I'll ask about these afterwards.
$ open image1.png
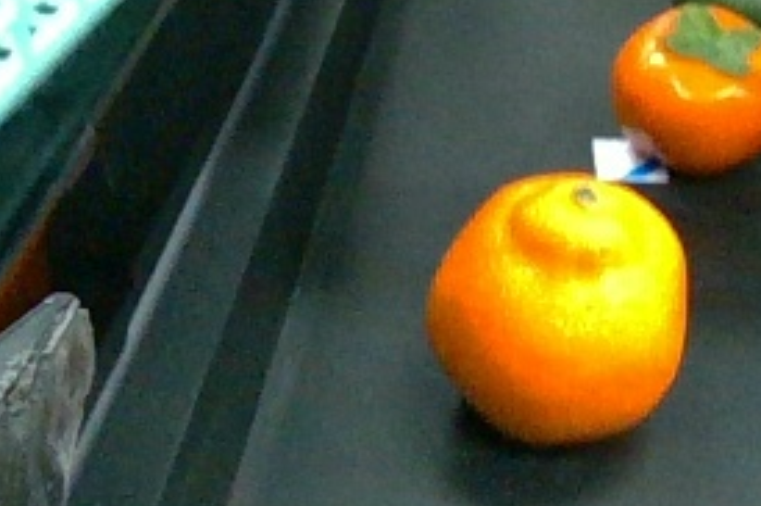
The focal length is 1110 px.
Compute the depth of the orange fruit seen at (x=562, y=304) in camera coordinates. 38.7 cm
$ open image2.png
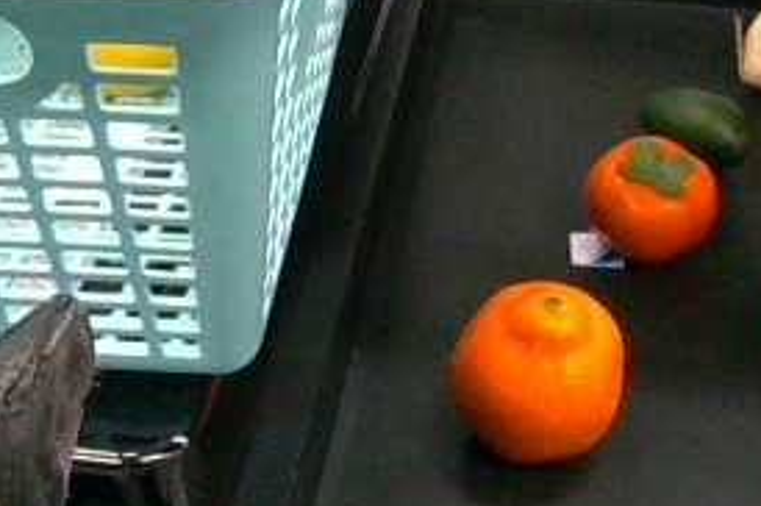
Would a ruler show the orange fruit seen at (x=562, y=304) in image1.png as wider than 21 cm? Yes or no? No
